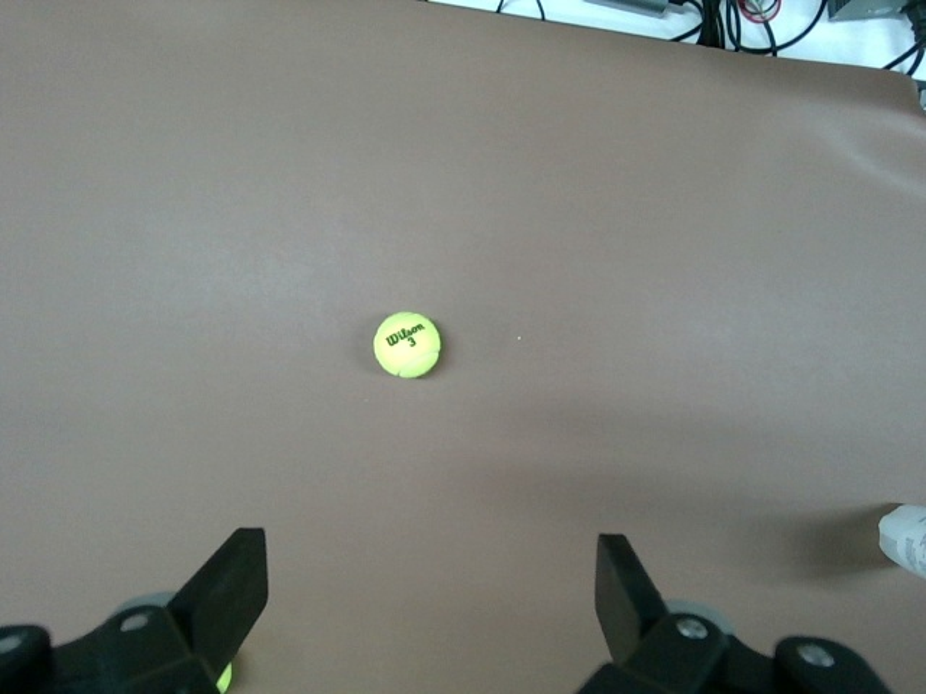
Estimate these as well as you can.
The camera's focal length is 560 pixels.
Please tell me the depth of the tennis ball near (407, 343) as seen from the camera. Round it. ~56 cm.
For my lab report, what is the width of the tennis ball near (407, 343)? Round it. ~7 cm.
